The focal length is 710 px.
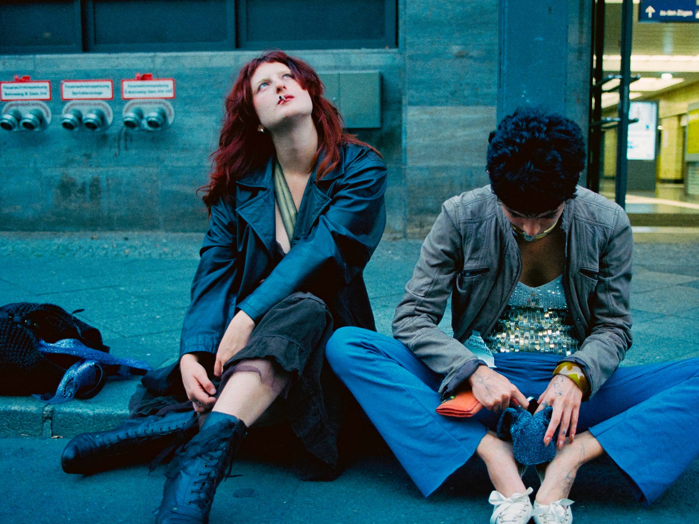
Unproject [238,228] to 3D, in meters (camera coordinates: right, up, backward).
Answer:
(-0.41, 0.12, -2.67)

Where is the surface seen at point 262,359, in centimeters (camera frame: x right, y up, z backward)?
(-27, -30, -219)

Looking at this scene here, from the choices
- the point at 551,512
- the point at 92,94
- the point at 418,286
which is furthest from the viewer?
the point at 92,94

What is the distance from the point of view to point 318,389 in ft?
7.71

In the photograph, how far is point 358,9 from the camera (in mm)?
7601

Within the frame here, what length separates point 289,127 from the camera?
2.67 m

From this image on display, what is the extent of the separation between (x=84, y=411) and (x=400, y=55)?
18.0 feet

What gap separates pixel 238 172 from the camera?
2.73 m

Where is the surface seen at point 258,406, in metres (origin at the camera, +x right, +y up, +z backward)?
(-0.28, -0.44, -2.19)

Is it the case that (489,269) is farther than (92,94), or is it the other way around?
(92,94)

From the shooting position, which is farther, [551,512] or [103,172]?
[103,172]

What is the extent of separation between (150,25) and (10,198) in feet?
7.89

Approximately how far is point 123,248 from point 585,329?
555 cm

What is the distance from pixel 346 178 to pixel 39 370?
149cm

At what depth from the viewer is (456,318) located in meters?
2.47

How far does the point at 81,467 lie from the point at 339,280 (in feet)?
3.58

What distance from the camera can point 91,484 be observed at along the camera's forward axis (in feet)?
8.00

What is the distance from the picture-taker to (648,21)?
998 cm

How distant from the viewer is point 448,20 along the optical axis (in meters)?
7.16

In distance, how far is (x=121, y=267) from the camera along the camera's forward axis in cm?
606

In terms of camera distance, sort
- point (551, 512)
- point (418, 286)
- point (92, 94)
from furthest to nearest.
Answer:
point (92, 94), point (418, 286), point (551, 512)

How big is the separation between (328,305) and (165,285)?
296 centimetres
